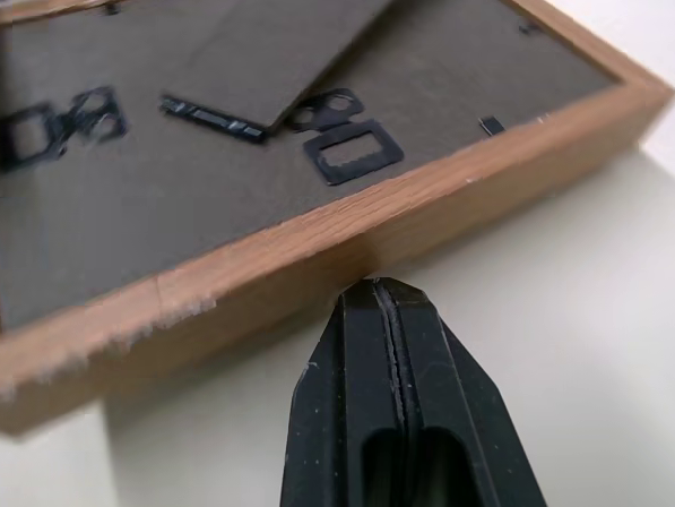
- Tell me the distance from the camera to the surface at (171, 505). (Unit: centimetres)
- The surface at (171, 505) sits about 8.9 cm away.
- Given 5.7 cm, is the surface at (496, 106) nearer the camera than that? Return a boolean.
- false
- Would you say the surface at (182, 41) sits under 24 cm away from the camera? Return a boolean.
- true
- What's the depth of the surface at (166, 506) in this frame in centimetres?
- Maybe 8.8 cm.
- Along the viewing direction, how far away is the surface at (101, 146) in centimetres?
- Depth: 11.1 cm.
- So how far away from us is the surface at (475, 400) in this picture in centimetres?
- Maybe 6.3 cm.
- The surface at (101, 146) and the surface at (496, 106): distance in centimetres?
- My estimate is 10.2 cm.
